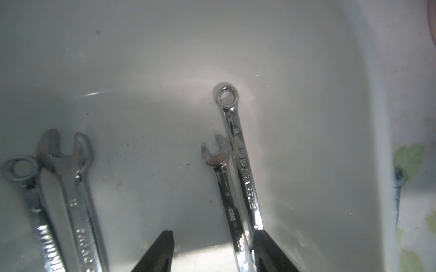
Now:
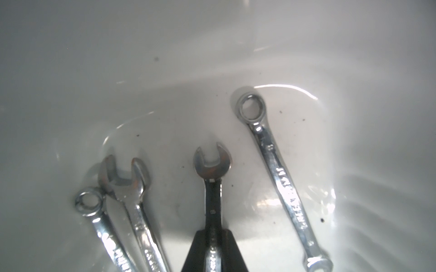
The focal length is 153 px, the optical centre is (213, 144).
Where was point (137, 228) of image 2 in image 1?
[71, 205]
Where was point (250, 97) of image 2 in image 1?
moved
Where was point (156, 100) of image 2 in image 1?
[108, 83]
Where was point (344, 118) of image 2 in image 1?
[255, 110]
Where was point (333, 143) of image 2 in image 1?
[250, 129]
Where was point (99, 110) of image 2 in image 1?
[52, 87]
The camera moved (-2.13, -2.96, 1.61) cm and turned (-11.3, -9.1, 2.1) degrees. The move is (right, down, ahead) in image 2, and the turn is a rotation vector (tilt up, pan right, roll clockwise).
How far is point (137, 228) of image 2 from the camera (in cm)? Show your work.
In image 1: (71, 205)
Lens distortion: small, but non-square pixels can throw off triangulation
Depth ≈ 9.3 cm
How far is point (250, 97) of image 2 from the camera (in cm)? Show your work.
In image 1: it moved, so can't triangulate
Depth ≈ 7.4 cm
